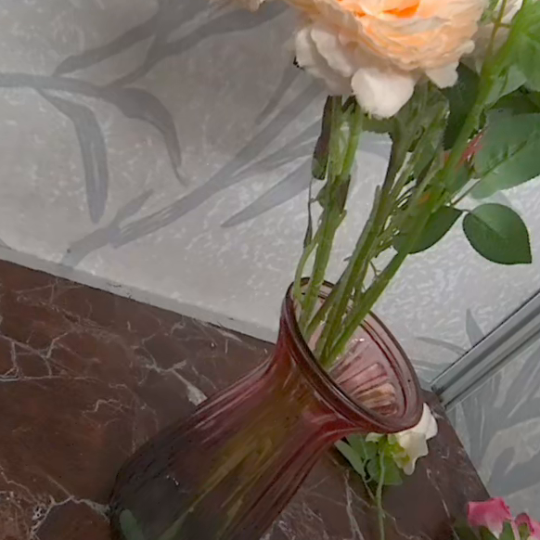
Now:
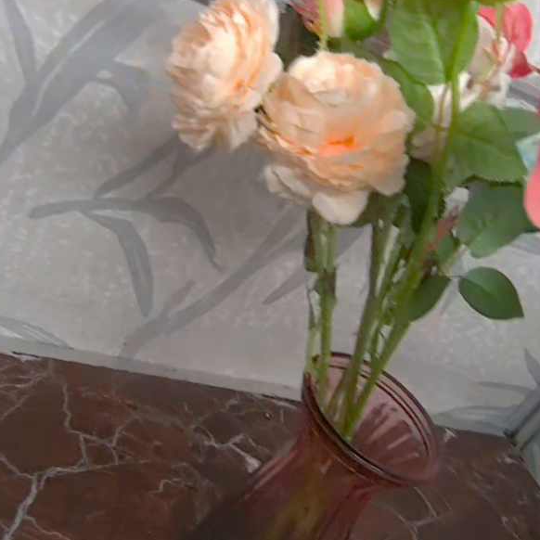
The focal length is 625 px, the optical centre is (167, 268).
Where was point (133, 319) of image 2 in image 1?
[80, 224]
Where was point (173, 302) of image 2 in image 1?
[126, 212]
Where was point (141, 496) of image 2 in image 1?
[74, 415]
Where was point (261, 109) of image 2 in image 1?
out of view
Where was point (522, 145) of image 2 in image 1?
out of view
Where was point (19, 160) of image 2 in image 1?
out of view
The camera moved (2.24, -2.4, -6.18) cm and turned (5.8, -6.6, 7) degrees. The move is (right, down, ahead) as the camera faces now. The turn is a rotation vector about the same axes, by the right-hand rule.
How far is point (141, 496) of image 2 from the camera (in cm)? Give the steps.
Same point in image 1: (74, 415)
Lens distortion: small, but non-square pixels can throw off triangulation
Estimated depth ≈ 55.3 cm
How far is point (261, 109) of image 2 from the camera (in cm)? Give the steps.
Same point in image 1: out of view, so can't triangulate
Estimated depth ≈ 31.2 cm
